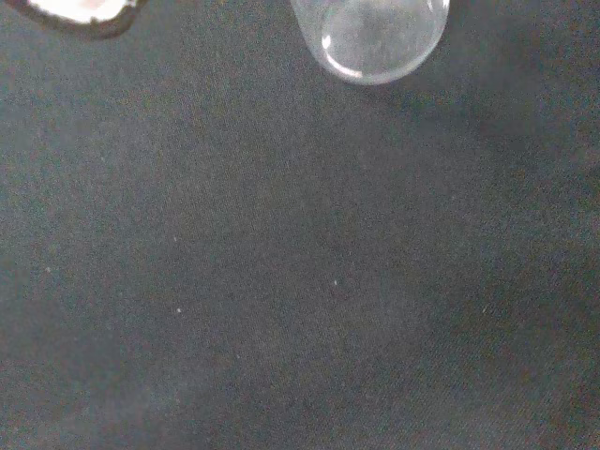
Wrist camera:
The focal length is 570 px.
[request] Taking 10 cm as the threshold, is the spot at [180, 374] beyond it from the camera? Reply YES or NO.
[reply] YES
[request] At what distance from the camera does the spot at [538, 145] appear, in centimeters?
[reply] Approximately 18.4 cm.
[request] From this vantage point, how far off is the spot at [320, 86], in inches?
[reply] Close to 8.0 in.
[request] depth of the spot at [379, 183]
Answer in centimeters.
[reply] I'd say 19.0 cm.
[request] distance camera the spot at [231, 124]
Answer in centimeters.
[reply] I'd say 20.7 cm.
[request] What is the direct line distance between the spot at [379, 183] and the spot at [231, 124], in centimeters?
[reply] I get 5.8 cm.
